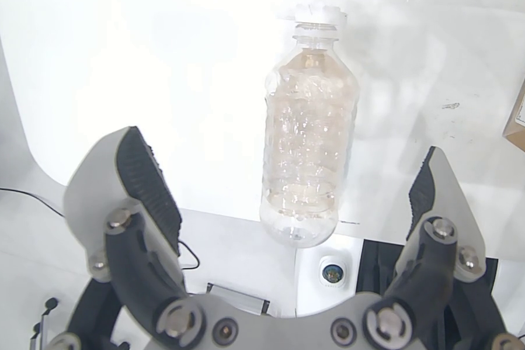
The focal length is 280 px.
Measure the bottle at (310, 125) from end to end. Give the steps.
Real size ≈ 17.5 cm
Opposite edges: (305, 247), (316, 8)
Size in pixels = sqrt((316 - 305)^2 + (247 - 8)^2) = 239 px
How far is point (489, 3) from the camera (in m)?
0.19
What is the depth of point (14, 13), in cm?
25.2
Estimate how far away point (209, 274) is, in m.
1.22
